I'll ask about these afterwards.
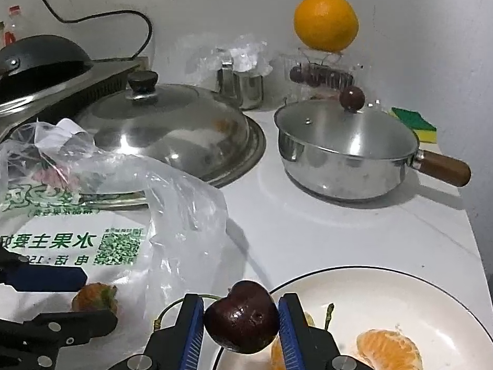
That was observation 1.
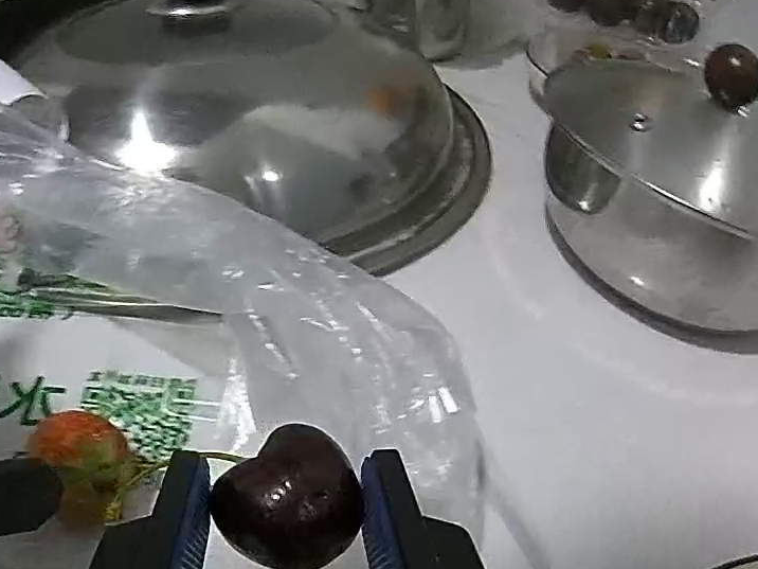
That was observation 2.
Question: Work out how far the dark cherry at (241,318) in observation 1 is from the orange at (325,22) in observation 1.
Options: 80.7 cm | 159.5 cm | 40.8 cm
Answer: 40.8 cm

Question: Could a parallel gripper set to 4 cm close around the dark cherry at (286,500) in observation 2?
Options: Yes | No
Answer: Yes

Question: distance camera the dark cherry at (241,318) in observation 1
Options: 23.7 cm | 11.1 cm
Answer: 11.1 cm

